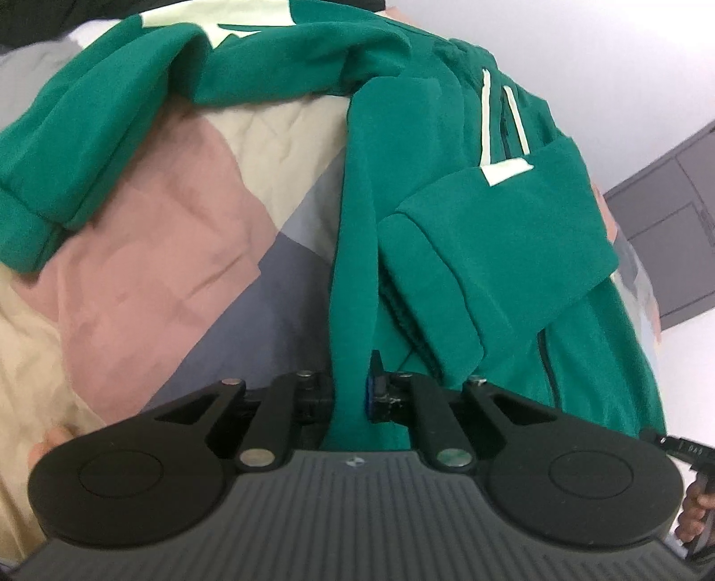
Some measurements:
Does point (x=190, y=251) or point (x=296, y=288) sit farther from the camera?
point (x=296, y=288)

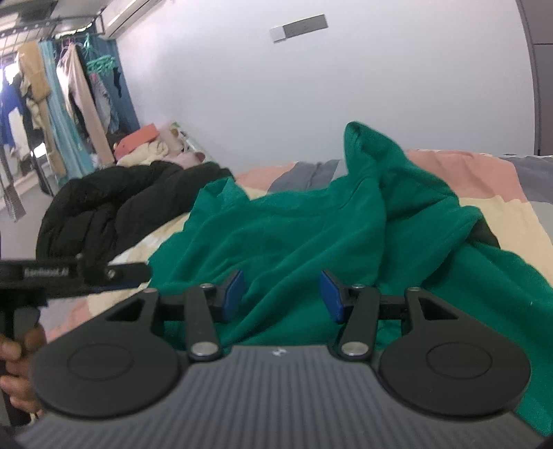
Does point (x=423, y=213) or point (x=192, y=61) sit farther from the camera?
point (x=192, y=61)

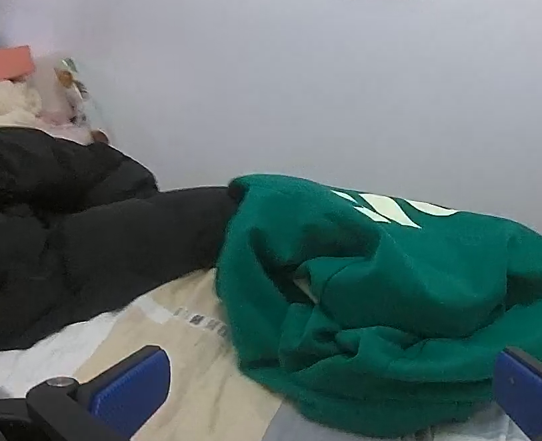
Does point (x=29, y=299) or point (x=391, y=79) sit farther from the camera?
point (x=391, y=79)

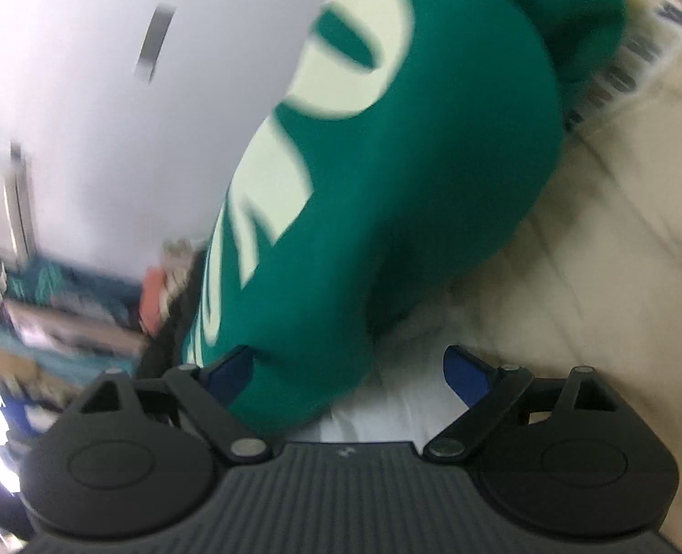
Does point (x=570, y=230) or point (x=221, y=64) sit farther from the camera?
point (x=221, y=64)

